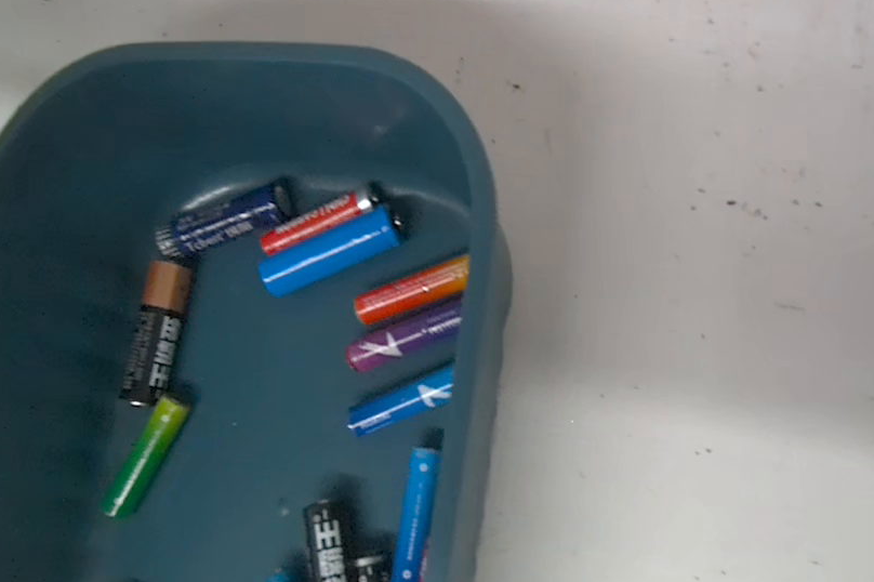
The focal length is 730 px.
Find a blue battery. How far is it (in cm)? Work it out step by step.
Pixel: (339, 248)
Endpoints: (263, 282), (396, 223)
Apparent size = √((396 - 263)² + (282 - 223)²) = 145 px
Physical size ≈ 5.0 cm
Depth = focal length × physical size / apparent size = 730 × 5.0 / 145 = 25.2 cm
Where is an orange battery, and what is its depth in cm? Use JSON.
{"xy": [439, 280], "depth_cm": 23.9}
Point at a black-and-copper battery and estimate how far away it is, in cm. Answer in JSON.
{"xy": [158, 334], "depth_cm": 25.5}
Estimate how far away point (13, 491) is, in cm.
23.1
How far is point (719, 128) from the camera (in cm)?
23.9
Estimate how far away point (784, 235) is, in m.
0.229
